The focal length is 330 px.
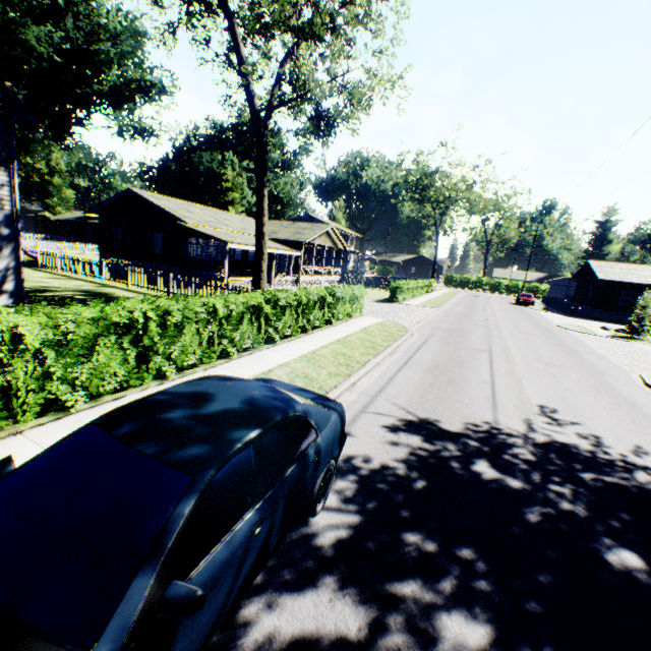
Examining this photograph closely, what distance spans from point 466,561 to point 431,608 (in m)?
0.80

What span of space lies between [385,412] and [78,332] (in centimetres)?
603

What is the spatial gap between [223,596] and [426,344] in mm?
13153

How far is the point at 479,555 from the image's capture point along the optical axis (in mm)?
3818

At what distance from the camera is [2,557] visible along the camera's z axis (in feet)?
6.56

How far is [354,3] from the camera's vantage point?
17.1 m

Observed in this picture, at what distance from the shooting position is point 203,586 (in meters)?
2.20

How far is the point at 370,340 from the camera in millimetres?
13414

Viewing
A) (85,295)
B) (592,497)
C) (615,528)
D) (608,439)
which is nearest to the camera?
(615,528)

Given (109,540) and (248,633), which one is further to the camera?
(248,633)

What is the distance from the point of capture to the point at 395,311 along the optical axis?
23031 mm

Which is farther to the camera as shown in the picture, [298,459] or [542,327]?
[542,327]

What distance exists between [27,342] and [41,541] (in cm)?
396

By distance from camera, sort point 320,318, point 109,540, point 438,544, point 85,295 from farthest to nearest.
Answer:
point 85,295
point 320,318
point 438,544
point 109,540

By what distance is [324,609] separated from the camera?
3039 millimetres

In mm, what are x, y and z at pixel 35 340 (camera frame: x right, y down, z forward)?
(-4444, 226, 4980)

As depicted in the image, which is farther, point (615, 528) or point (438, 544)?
point (615, 528)

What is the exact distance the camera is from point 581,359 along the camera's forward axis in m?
14.9

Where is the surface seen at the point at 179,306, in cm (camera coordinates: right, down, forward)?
(-326, -42, 727)

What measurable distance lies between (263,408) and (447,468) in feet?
12.2

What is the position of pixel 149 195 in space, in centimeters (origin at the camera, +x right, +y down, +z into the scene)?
(-1412, -1038, 2605)

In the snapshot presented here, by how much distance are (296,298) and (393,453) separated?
7.71 metres

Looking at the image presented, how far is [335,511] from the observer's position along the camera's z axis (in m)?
4.25
